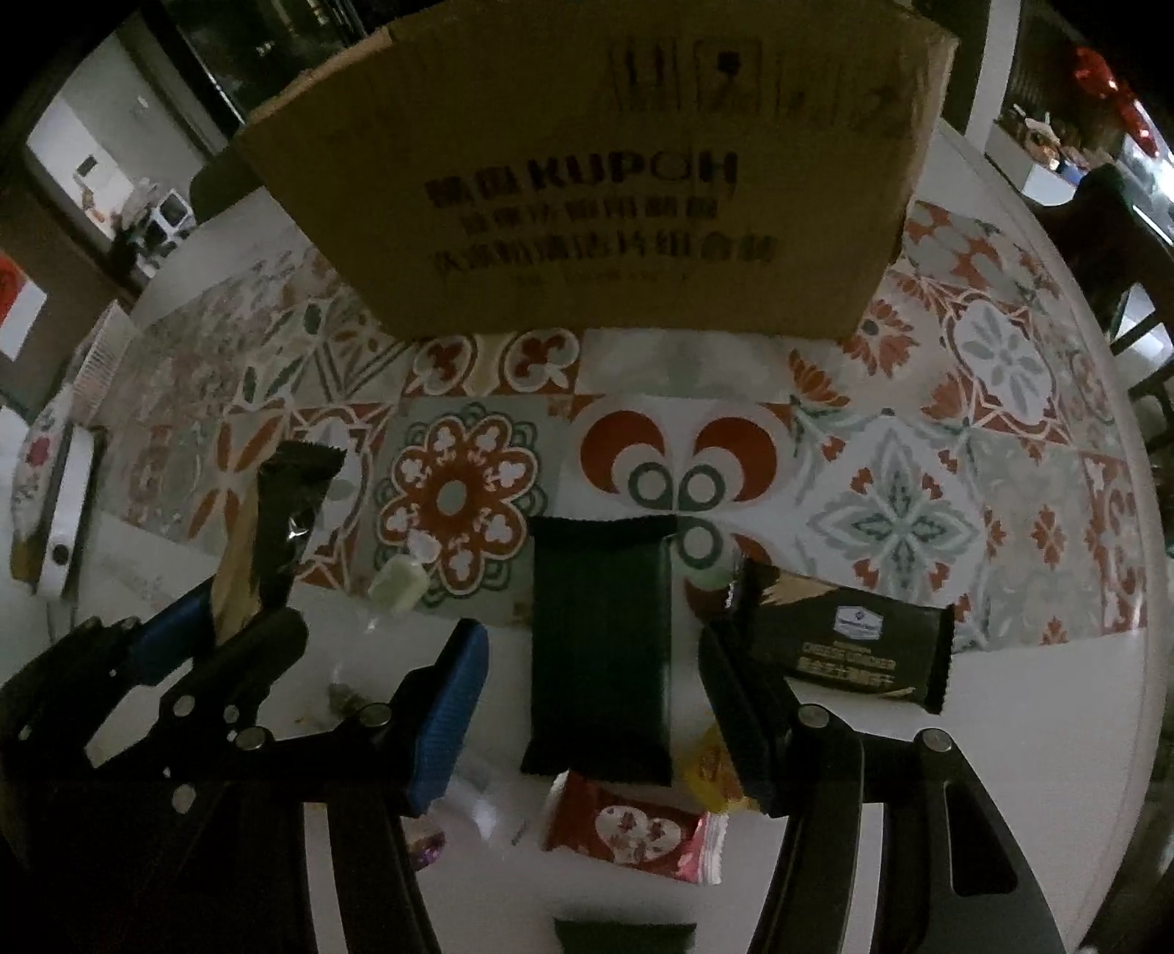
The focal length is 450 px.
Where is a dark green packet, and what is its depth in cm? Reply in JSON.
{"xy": [601, 577], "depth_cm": 14.9}
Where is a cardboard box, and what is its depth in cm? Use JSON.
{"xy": [491, 164], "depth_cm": 10.8}
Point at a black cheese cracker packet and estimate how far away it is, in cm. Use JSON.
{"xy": [841, 637], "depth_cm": 12.8}
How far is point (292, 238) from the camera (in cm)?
31.8
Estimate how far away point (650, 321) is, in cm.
18.4
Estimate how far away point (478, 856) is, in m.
0.131
